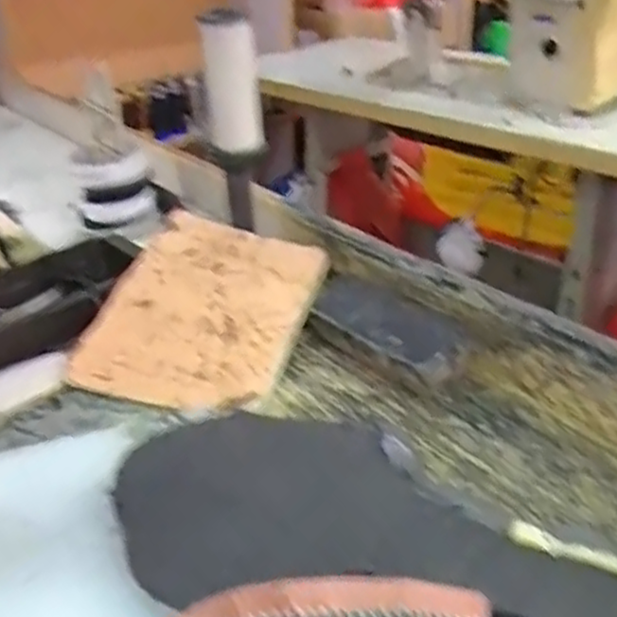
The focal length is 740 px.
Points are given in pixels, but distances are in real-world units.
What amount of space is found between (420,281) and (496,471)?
214 mm

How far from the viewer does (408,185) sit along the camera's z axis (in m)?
2.221

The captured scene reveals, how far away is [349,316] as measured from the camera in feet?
2.435

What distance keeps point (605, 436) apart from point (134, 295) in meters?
0.448

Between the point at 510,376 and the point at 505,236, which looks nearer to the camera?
the point at 510,376

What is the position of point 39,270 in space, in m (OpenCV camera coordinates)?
(-0.297, -0.042, 0.806)

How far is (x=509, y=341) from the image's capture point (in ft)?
2.122

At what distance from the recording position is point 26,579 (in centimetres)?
46.0

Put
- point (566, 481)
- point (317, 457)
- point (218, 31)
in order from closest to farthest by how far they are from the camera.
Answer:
point (317, 457) → point (566, 481) → point (218, 31)

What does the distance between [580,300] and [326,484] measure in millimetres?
1160

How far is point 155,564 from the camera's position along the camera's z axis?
450 mm

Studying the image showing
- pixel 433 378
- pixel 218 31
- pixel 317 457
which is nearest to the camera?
pixel 317 457

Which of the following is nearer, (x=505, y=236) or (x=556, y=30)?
(x=556, y=30)

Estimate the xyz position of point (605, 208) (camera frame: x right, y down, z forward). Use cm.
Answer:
(57.7, -19.4, 143.3)

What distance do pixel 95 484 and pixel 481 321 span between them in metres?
0.360

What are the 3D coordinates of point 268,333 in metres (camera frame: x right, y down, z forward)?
(-0.040, 0.025, 0.726)

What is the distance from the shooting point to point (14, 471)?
0.530 m

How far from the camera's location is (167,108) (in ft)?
7.006

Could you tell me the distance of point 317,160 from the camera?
2.144 m

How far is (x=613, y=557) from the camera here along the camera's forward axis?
474 millimetres

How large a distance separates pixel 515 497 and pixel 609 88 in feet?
3.826

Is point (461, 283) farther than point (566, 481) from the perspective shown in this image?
Yes

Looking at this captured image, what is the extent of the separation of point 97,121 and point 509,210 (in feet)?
4.451
